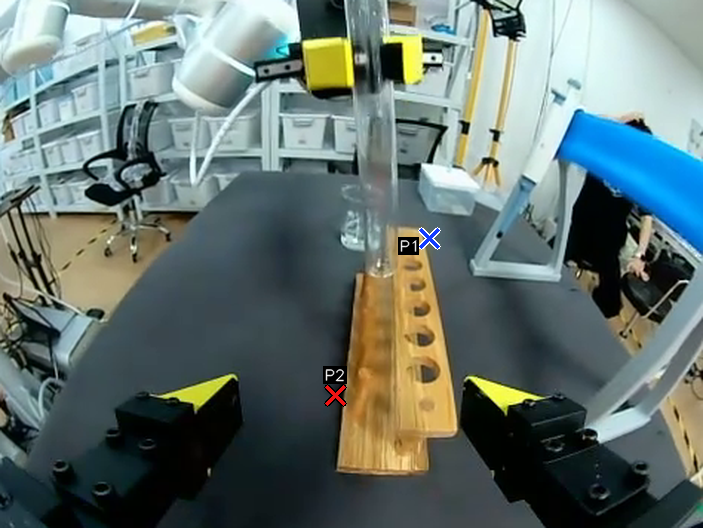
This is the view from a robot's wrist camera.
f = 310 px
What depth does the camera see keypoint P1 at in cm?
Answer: The depth is 51.8 cm.
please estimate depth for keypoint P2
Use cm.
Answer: Roughly 25.8 cm.
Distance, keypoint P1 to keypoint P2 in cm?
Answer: 33.8 cm or so.
